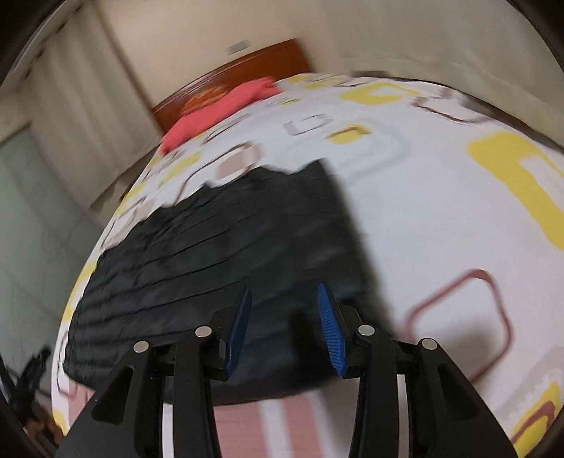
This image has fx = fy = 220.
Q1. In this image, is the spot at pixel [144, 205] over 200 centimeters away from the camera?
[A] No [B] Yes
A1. A

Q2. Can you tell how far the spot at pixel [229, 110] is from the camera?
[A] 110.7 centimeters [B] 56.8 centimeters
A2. A

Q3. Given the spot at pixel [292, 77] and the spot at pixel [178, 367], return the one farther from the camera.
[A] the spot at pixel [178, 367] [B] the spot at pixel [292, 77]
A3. B

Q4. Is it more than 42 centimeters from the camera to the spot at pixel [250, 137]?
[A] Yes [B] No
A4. A

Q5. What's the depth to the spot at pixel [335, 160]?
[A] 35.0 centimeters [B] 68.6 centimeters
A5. A

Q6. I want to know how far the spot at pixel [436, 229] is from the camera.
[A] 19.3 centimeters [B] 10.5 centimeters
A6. A

